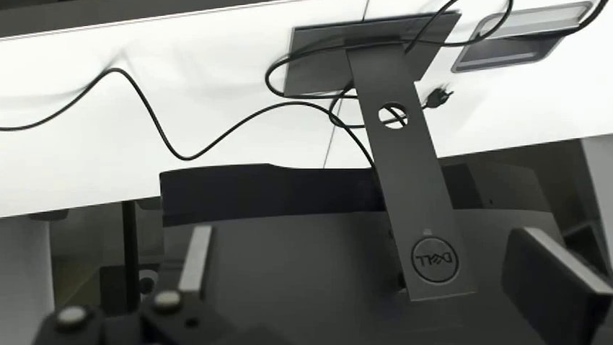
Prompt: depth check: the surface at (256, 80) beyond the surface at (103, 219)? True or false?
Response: false

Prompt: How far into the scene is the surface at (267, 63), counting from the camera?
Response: around 79.1 cm

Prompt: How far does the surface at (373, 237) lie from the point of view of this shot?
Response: around 71.3 cm

